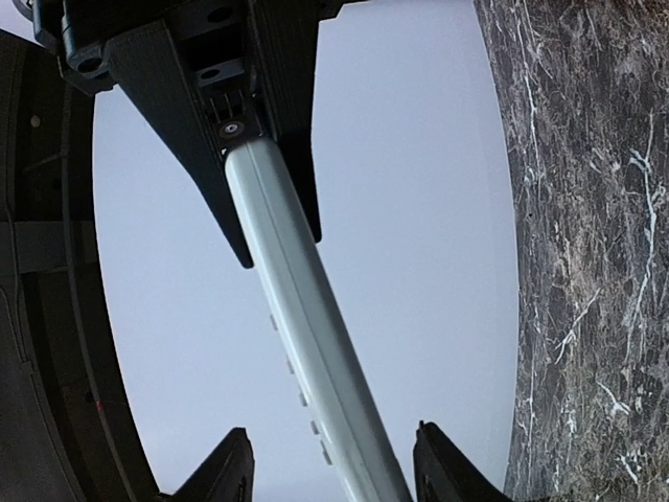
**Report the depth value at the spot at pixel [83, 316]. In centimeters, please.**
221.2 cm

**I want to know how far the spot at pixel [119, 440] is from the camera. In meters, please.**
2.276 m

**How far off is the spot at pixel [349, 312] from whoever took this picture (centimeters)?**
68.8 cm

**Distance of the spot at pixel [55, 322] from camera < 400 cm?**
yes

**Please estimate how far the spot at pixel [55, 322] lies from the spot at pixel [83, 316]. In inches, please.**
10.1 in

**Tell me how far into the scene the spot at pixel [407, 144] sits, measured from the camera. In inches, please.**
25.3 in

